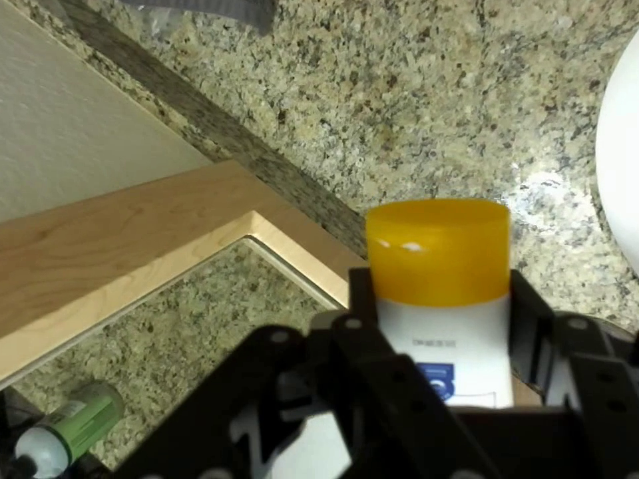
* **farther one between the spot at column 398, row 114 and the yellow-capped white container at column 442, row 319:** spot at column 398, row 114
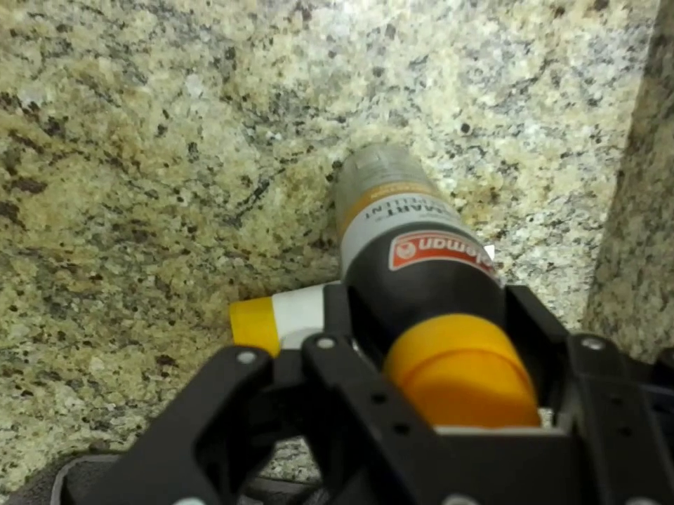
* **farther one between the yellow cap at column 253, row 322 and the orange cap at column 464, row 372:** yellow cap
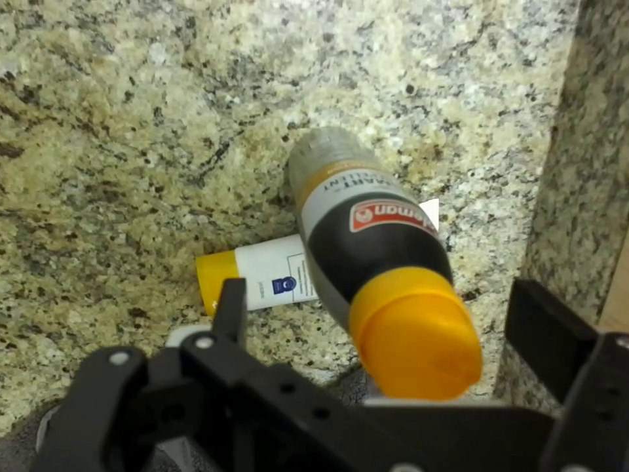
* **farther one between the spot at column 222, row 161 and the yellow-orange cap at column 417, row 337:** spot at column 222, row 161
